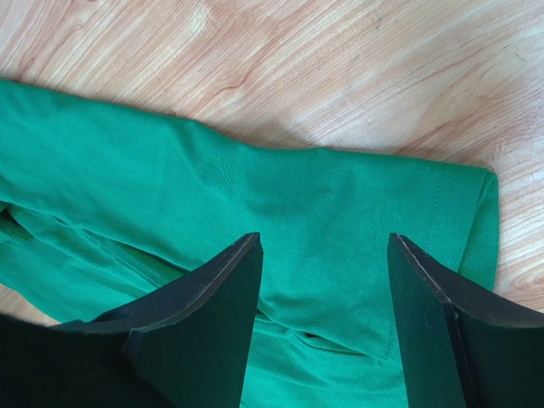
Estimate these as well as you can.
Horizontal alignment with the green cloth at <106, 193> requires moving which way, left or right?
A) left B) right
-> A
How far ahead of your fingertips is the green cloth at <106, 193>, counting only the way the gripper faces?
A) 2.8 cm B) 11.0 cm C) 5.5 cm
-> B
